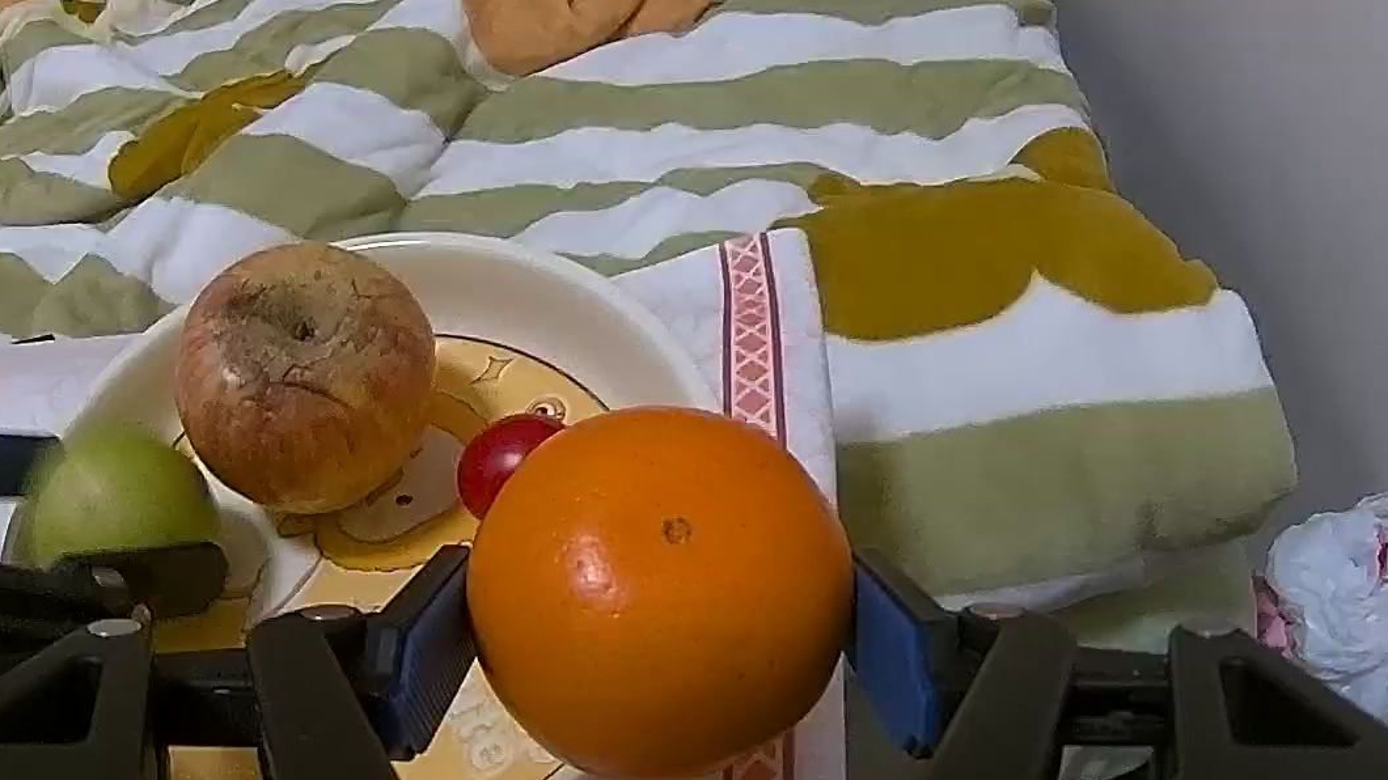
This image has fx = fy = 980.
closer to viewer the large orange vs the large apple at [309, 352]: the large orange
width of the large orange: 0.051 meters
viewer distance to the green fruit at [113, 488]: 0.214 meters
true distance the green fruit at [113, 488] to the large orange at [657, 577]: 0.168 meters
